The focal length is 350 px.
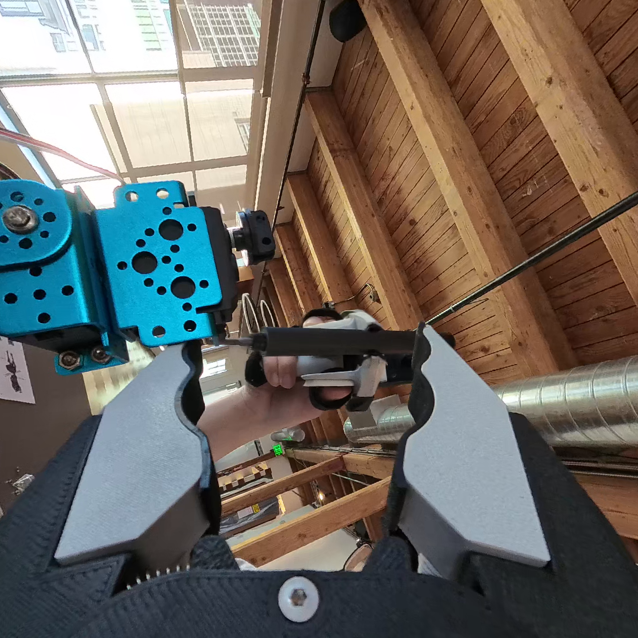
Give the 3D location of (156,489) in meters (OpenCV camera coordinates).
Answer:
(-0.033, 0.035, 0.066)

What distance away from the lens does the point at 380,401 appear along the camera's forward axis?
11.229ft

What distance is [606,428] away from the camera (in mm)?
1344

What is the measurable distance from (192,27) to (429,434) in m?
4.29

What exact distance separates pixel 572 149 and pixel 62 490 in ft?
7.05

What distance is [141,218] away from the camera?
12.2 cm

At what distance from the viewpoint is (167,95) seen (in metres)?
3.80

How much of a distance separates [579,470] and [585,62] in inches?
77.22

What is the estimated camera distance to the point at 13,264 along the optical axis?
0.327 ft

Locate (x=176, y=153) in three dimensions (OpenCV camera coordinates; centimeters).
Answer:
(-174.7, -196.7, 446.0)

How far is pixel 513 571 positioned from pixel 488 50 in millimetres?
2955

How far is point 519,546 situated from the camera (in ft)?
0.19

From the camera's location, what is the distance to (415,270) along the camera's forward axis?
3.39m

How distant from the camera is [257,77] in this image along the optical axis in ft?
12.83

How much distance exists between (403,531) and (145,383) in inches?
3.03

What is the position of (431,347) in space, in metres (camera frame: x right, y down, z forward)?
(0.037, 0.010, 0.115)

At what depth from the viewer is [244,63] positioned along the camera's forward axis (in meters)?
3.77

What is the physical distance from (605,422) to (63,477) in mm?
1756
